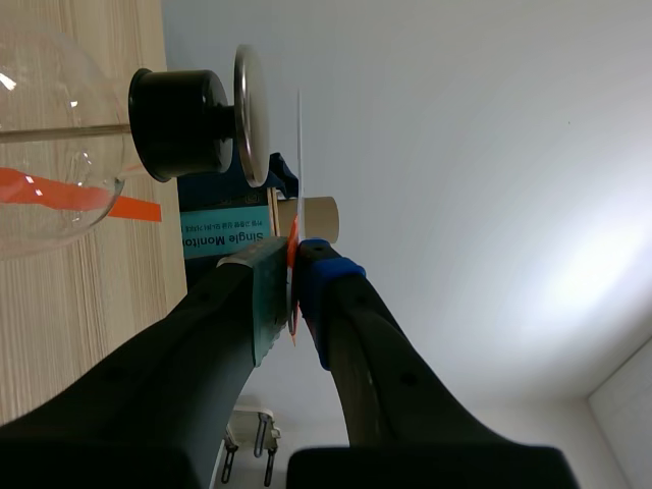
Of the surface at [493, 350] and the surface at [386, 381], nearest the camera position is the surface at [386, 381].
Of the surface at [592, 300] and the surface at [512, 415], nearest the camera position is the surface at [592, 300].
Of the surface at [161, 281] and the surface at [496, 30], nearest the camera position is the surface at [161, 281].
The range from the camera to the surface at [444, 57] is 34.2 inches.
